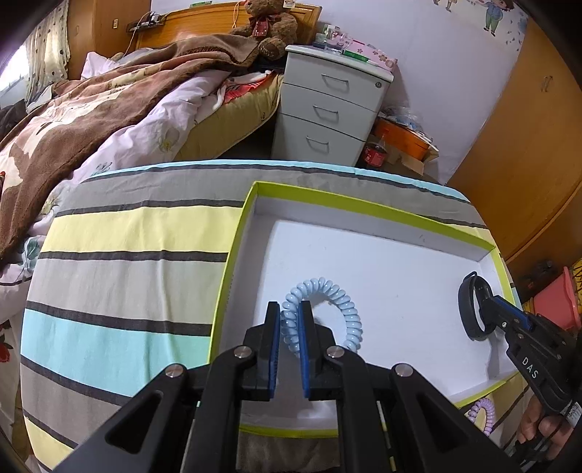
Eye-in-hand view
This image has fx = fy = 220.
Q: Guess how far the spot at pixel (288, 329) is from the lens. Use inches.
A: Somewhere near 4.7in.
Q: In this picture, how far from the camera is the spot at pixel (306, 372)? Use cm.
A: 6.9cm, roughly.
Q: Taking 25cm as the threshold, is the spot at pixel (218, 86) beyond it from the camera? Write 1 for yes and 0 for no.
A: 1
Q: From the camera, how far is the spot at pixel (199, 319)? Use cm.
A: Depth: 12.5cm.
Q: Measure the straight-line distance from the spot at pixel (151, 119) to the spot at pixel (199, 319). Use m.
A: Looks like 0.434m.
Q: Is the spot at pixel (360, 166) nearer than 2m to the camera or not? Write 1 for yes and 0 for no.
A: 1
